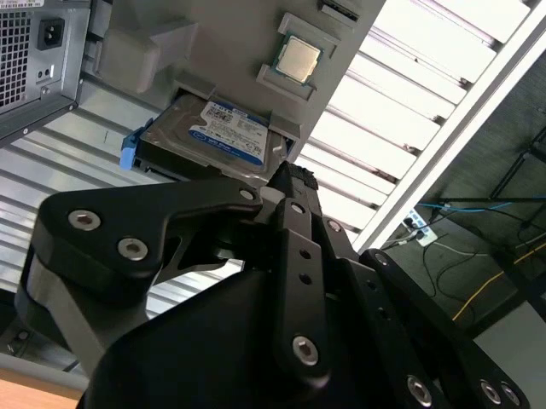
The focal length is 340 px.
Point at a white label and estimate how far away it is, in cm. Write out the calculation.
Position in the image: (230, 129)
Edge pixels: (201, 117), (265, 145)
Size in the image = √((265 − 201)² + (145 − 117)²) = 70 px
True size ≈ 5.7 cm
Depth = focal length × true size ÷ size in the image = 340 × 5.7 ÷ 70 = 27.7 cm
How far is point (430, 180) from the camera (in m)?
0.388
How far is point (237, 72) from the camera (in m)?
0.326
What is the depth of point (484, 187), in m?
1.306
